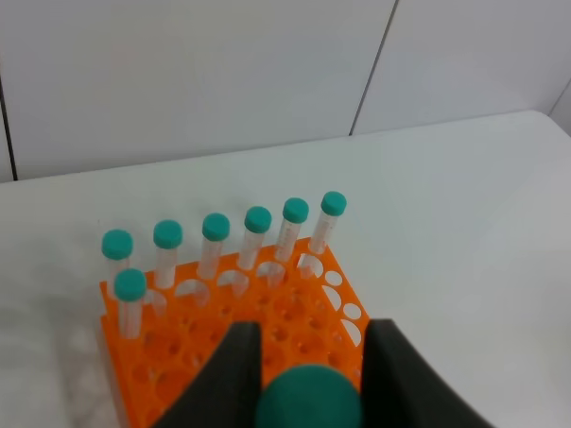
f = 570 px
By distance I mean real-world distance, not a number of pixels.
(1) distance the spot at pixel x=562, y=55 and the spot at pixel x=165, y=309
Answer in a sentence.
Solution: In the real scene, the spot at pixel x=562, y=55 and the spot at pixel x=165, y=309 are separated by 0.719 meters, point to point.
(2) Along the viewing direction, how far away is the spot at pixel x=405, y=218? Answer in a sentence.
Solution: Seen from the camera, the spot at pixel x=405, y=218 lies at a depth of 0.693 meters.
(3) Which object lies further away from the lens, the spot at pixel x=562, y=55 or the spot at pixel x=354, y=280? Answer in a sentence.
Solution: Between the spot at pixel x=562, y=55 and the spot at pixel x=354, y=280, the one lying at greater depth is the spot at pixel x=562, y=55.
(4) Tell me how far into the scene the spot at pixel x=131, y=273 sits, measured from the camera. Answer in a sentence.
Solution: From the viewpoint of this photo, the spot at pixel x=131, y=273 is 0.398 meters away.
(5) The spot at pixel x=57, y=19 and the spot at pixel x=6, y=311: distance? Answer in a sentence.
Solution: The Euclidean distance from the spot at pixel x=57, y=19 to the spot at pixel x=6, y=311 measures 0.249 meters.
